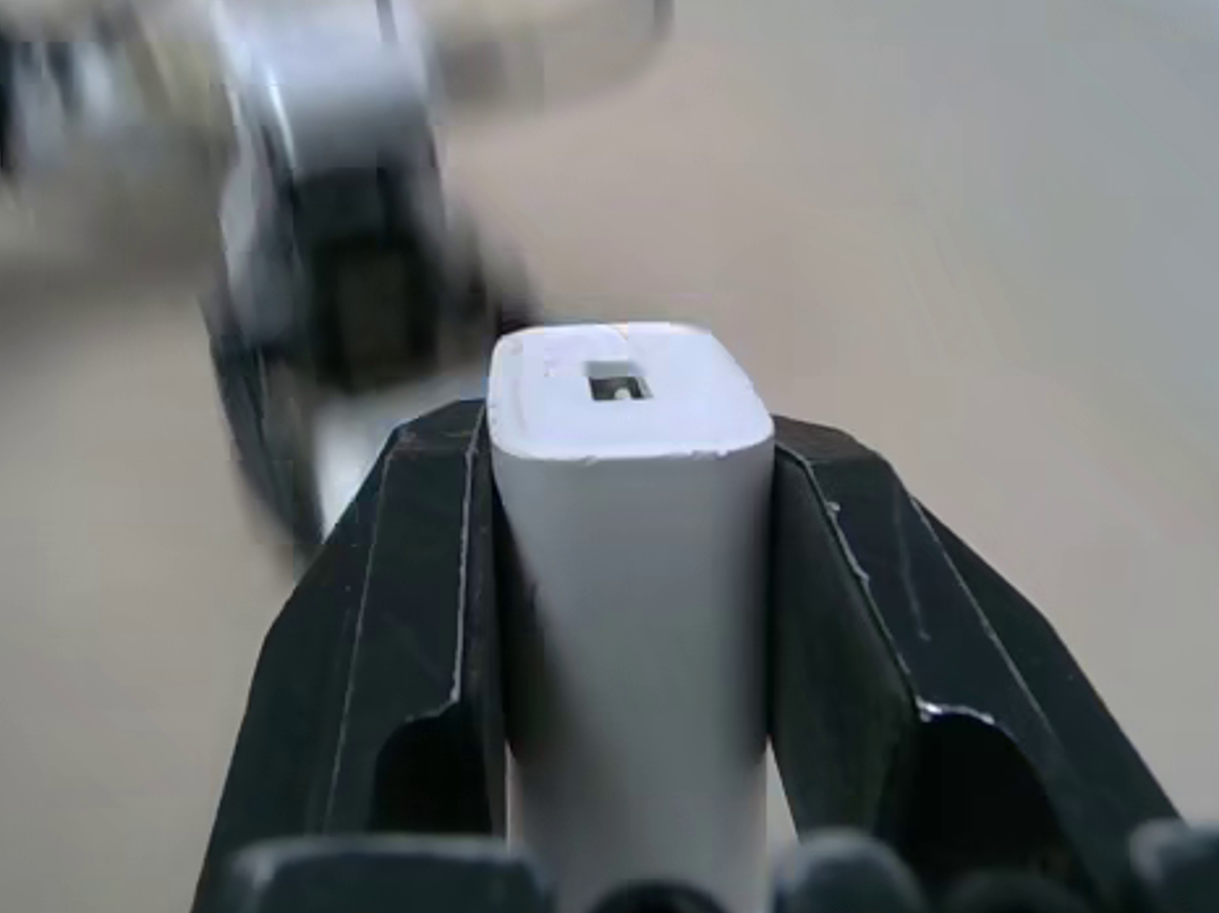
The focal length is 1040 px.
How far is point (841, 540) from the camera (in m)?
0.07
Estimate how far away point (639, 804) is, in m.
0.08
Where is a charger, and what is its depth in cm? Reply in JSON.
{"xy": [629, 574], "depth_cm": 7.4}
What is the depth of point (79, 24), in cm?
32.8
